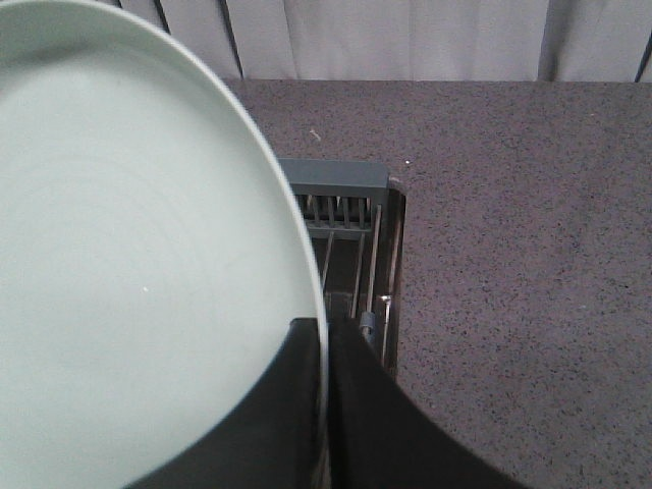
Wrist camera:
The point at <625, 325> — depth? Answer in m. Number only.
0.371
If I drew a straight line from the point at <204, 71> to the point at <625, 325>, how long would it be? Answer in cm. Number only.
36.5
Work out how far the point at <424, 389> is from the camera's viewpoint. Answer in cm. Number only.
35.9
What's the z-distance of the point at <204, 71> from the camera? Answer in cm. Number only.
12.5
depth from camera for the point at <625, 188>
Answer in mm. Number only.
461
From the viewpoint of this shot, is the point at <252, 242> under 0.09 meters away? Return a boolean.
False
